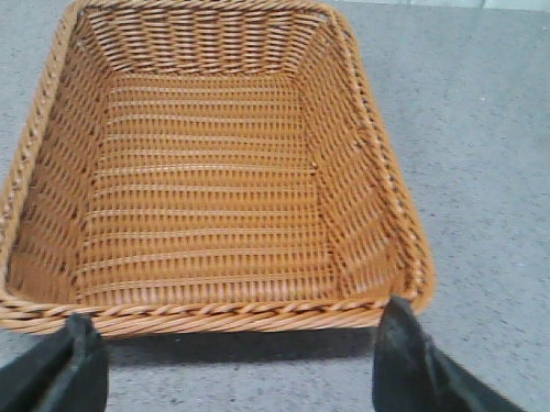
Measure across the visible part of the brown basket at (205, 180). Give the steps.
Real size ≈ 24.2 cm
Edge pixels: (11, 168), (397, 168)
Size in pixels = 397 - 11 = 386 px
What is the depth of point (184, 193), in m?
0.400
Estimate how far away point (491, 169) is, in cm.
46.7
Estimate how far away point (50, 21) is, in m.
0.577
